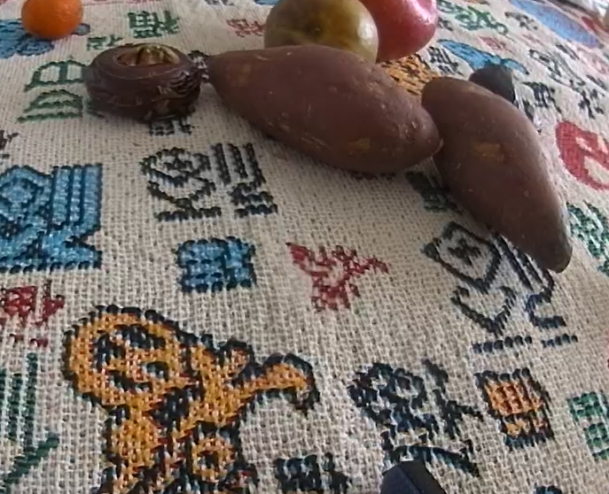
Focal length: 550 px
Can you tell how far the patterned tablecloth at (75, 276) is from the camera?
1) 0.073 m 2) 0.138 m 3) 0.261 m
2) 0.138 m
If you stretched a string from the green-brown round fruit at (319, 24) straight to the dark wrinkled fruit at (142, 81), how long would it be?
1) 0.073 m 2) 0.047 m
1) 0.073 m
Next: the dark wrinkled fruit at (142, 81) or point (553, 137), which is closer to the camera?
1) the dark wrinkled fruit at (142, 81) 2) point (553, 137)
1) the dark wrinkled fruit at (142, 81)
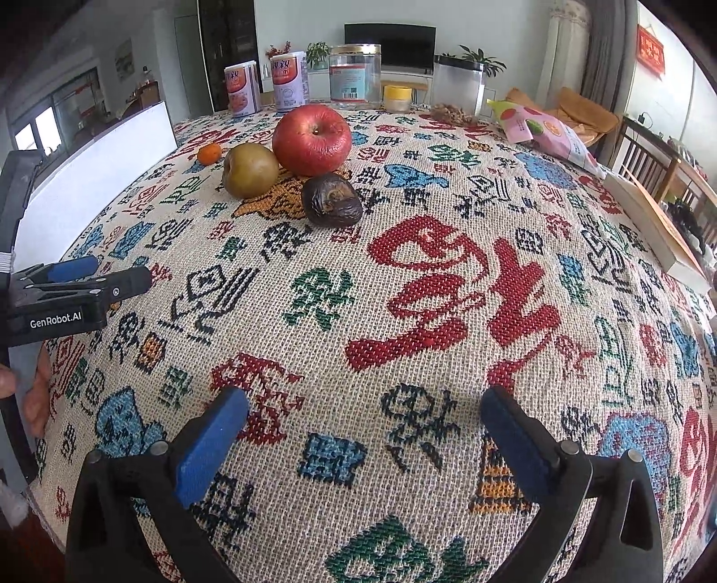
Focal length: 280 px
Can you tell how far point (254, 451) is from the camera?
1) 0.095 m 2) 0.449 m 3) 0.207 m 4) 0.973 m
1) 0.095 m
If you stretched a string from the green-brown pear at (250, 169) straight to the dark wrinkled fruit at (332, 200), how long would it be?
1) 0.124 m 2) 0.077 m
2) 0.077 m
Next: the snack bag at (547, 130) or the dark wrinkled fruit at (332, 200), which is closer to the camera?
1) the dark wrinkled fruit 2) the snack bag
1) the dark wrinkled fruit
